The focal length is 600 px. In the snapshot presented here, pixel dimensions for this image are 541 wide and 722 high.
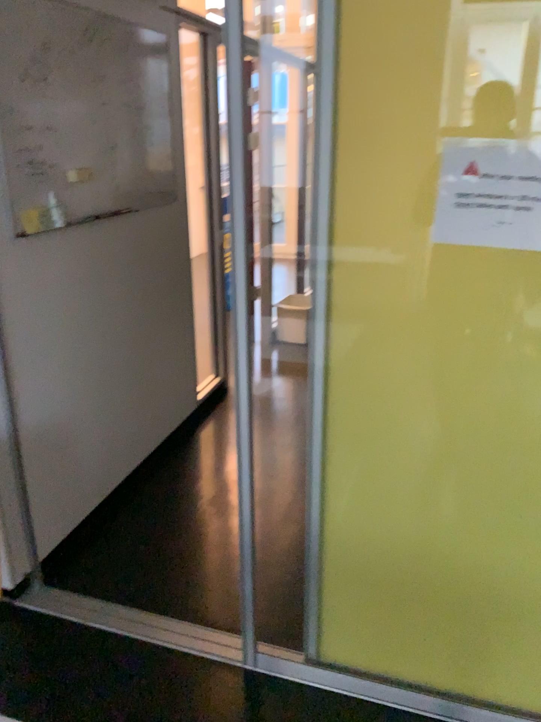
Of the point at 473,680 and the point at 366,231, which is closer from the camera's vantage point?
the point at 366,231

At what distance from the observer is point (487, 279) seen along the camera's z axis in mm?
1385

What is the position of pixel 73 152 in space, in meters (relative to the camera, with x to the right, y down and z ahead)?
(-0.71, -0.73, 2.19)

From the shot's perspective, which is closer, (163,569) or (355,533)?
(355,533)

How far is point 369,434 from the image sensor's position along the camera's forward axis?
161 centimetres

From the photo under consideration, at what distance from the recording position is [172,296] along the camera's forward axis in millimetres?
3178

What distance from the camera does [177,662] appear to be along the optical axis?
1.94 metres

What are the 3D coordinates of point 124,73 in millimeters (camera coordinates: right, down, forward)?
(-595, -1144, 2465)

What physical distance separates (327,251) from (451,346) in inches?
15.1

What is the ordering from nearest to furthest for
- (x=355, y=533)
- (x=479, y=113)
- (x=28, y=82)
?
(x=479, y=113)
(x=355, y=533)
(x=28, y=82)

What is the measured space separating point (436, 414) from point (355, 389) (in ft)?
0.71

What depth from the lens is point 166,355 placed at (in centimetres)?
319

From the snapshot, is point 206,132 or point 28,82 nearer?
point 28,82

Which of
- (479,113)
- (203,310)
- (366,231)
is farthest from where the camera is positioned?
(203,310)

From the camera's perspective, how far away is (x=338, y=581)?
179 centimetres

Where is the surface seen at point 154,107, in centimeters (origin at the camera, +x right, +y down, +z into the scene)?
(-52, -112, 275)

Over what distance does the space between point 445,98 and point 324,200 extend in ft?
1.12

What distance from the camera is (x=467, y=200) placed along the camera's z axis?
4.38 ft

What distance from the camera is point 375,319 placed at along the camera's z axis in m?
1.50

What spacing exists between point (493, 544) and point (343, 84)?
1.22 meters

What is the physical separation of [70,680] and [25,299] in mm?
1238

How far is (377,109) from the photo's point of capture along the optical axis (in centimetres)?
134

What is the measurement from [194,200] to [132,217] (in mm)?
702
